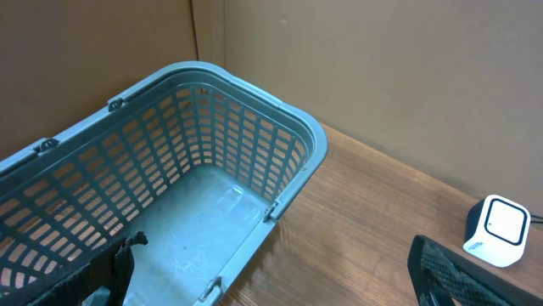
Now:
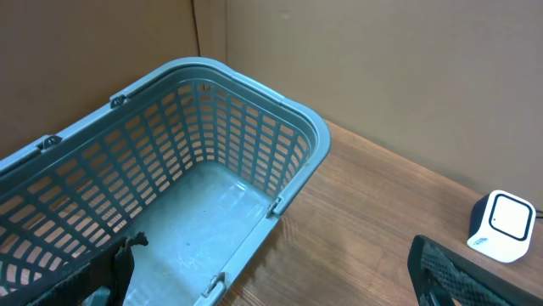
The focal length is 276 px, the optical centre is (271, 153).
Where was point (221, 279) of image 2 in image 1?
[218, 283]
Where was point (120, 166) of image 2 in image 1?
[117, 169]
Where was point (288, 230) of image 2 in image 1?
[286, 234]
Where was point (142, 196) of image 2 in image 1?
[138, 200]
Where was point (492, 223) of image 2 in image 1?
[488, 227]
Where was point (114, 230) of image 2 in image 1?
[111, 234]
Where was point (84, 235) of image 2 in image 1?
[80, 238]
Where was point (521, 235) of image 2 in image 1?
[516, 240]
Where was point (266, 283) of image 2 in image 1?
[263, 287]
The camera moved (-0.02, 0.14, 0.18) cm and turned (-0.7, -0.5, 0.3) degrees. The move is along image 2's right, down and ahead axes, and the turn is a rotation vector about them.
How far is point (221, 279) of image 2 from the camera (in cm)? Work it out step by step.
In image 1: (218, 283)
Lens distortion: small
Without the rotation = (218, 283) rotated by (0.7, 0.5, -0.3) degrees = (221, 279)
Parallax in x = 221 - 221 = 0 px, too small to triangulate
Depth ≈ 26.1 cm
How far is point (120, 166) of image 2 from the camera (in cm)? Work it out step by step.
In image 1: (117, 169)
Lens distortion: small
Without the rotation = (117, 169) rotated by (0.7, 0.5, -0.3) degrees = (120, 166)
Parallax in x = 120 - 120 = 0 px, too small to triangulate
Depth ≈ 45.1 cm
